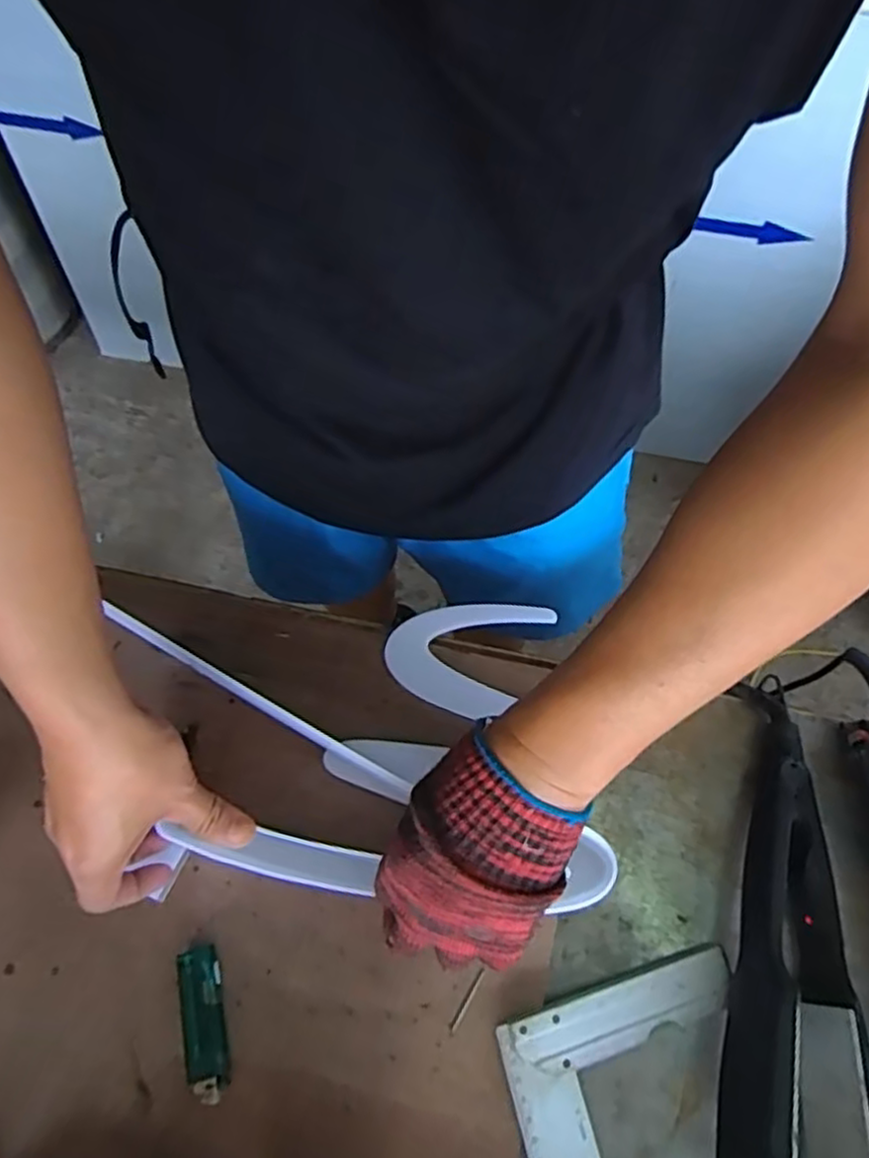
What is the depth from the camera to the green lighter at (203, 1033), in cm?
42.1
